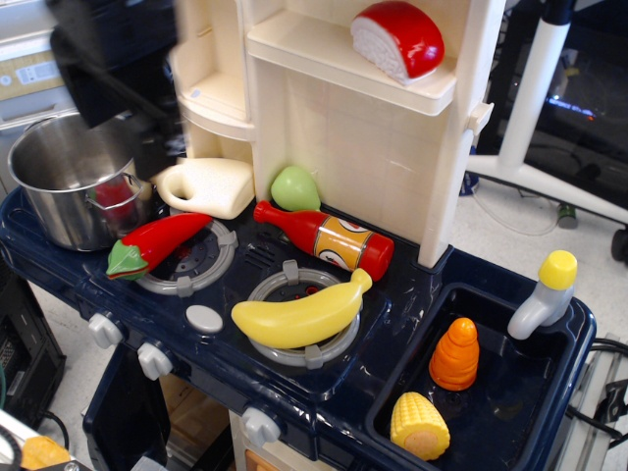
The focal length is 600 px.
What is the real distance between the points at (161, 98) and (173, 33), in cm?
4.2
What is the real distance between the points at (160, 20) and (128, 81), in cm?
3.4
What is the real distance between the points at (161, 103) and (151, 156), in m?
0.051
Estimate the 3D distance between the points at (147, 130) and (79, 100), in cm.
6.8
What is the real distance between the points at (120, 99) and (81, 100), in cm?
4.6
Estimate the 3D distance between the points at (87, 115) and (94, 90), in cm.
1.6
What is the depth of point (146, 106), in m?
0.277
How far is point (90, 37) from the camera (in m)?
0.265
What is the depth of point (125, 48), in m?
0.281
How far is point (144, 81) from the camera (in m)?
0.284
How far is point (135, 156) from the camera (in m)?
0.306
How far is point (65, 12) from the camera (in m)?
0.269
